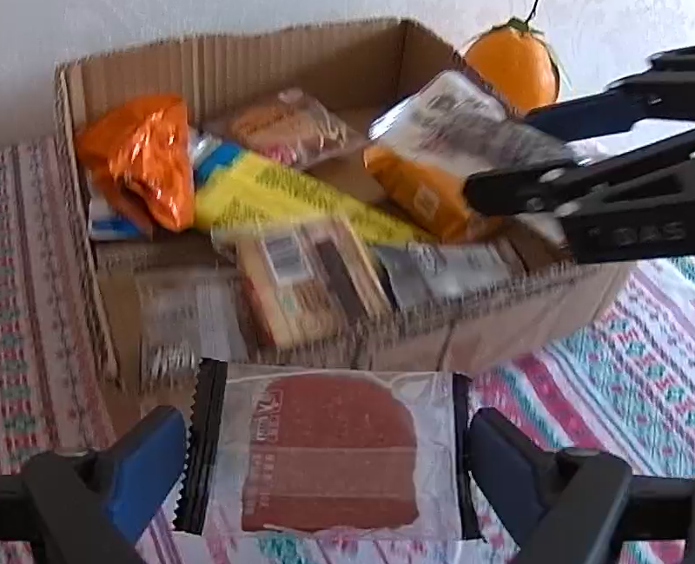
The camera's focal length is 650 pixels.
[request] The brown cake slice seen at [328, 452] to the spot at pixel [498, 272], how far? Roughly is fine.
[reply] 0.20 meters
[request] Compute the depth of the pouch seen at [450, 122] in camera coordinates. Roughly is fine.
[reply] 0.25 meters
[request] How far does the camera sit from the cardboard box seen at [250, 57]? Roughly is fine.
[reply] 0.40 meters
[request] Tell me the distance between the pouch seen at [450, 122] and the cardboard box seen at [250, 57]. Roughly is fine.
[reply] 0.20 meters
[request] Which is at less depth: the brown cake slice seen at [328, 452] or the spot at pixel [486, 379]?
[reply] the brown cake slice seen at [328, 452]
[request] camera to the spot at pixel [251, 318] distance pls
Roughly is fine.
[reply] 0.29 meters
[request] Estimate the camera's range to the spot at pixel [271, 206]. Roughly is fine.
[reply] 0.33 meters
[request] Can you estimate how far the spot at pixel [486, 379] is from the spot at pixel [552, 289]? Roughly is fine.
[reply] 0.06 meters
